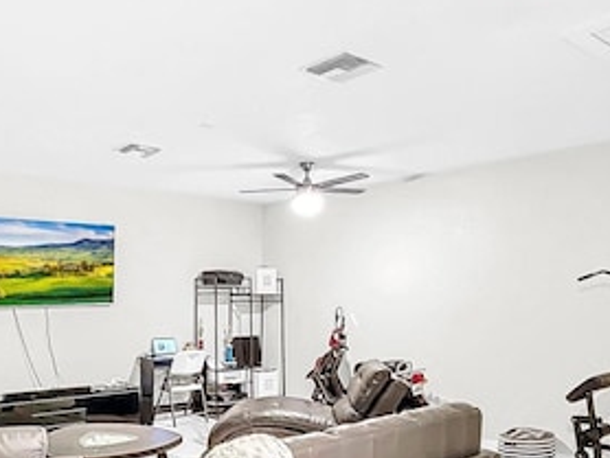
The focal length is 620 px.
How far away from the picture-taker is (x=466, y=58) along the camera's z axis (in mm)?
3215

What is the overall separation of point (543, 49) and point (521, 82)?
0.47 meters

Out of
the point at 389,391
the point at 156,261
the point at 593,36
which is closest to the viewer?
the point at 593,36

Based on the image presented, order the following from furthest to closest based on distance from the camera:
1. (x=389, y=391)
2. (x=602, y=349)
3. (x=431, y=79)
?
(x=602, y=349), (x=389, y=391), (x=431, y=79)

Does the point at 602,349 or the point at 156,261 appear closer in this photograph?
the point at 602,349

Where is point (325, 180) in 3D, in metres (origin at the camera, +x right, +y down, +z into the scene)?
(0.16, -0.43, 5.97)

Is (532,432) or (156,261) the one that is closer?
(532,432)

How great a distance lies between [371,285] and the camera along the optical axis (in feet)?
21.6

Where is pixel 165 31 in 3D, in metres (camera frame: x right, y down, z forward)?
(-0.62, -0.85, 2.73)

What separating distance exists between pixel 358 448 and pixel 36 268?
426 centimetres

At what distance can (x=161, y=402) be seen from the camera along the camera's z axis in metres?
6.78

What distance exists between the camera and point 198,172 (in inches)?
225

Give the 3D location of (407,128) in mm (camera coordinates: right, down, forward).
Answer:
(673, -675, 4452)

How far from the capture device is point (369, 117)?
415cm

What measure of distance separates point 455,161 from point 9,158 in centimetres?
380

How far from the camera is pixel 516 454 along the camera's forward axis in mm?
4802

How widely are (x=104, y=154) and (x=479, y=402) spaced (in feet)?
12.9

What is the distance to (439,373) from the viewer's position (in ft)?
19.5

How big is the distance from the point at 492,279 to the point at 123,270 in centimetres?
367

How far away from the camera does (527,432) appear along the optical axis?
4.90m

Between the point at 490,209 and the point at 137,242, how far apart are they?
3.58 m

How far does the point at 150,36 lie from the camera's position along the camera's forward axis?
2761mm

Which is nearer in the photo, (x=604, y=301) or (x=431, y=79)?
(x=431, y=79)
